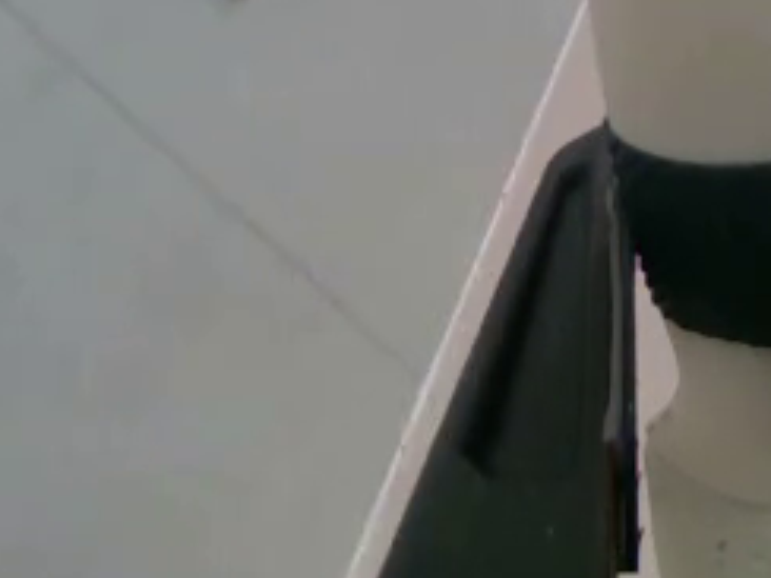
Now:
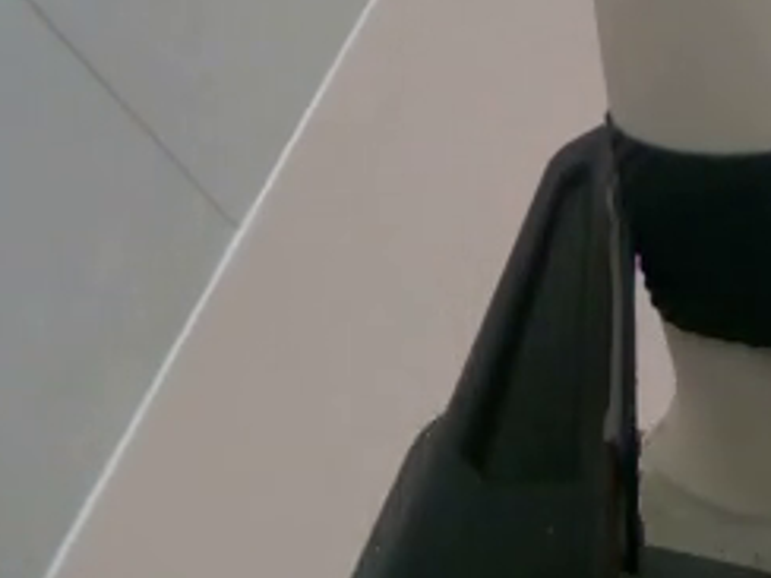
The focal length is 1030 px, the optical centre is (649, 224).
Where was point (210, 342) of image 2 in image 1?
[408, 478]
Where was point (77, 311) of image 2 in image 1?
[308, 465]
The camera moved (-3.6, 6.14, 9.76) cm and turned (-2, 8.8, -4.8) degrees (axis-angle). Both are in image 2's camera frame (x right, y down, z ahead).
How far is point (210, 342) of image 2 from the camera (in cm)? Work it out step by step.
Same point in image 1: (408, 478)
Lens distortion: small
With the camera's turn undone = (408, 478) rotated by (2, -8.8, 4.8) degrees = (216, 423)
Parallax in y = 423 - 342 = 81 px
Pixels from centre = 423 - 224 = 199 px
Depth = (focal length * move down - pixels from centre * move ahead) / parallax = (1030 * 6.14 - 199 * 9.76) / 81 = (6324.2 - 1942.24) / 81 = 4381.96 / 81 = 54.1 cm
